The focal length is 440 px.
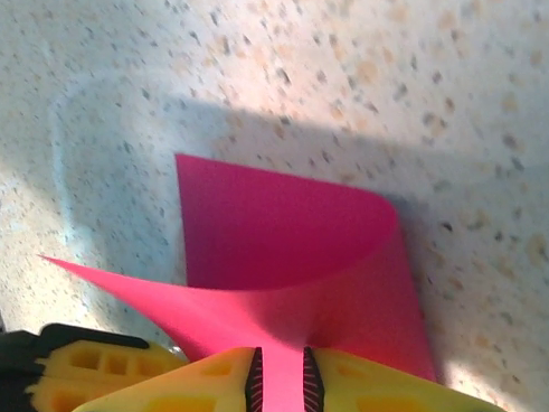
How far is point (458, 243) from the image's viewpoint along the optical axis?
8.7 cm

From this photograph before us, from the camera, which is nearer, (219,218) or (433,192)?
(433,192)

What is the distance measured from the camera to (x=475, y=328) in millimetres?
89

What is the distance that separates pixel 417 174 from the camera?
0.090 m

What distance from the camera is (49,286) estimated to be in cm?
27.7

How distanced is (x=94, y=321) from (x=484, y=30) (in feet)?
0.759

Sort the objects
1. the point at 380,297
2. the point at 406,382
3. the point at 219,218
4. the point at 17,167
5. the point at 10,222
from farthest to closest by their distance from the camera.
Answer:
1. the point at 10,222
2. the point at 17,167
3. the point at 219,218
4. the point at 380,297
5. the point at 406,382

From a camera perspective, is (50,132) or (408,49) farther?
(50,132)

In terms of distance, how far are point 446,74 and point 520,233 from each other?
0.105 ft

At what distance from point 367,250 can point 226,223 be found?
0.050 metres

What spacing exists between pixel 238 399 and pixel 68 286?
219mm

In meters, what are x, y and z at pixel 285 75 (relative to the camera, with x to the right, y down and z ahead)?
(0.003, -0.032, 0.107)

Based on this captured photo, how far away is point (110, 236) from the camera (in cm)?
19.7

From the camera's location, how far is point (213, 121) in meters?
0.129

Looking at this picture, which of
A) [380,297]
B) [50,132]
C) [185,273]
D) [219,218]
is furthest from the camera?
[50,132]

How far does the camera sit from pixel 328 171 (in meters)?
0.105

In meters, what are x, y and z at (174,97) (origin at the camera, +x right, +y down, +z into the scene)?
(-0.032, -0.034, 0.139)

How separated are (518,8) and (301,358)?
0.272 ft

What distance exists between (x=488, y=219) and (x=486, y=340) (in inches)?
1.00

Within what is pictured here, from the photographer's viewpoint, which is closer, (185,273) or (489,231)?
(489,231)

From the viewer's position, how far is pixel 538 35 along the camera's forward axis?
6.9 centimetres

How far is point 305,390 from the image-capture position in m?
0.086

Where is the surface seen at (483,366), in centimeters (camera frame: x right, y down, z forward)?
(4.3, 3.3, 9.0)
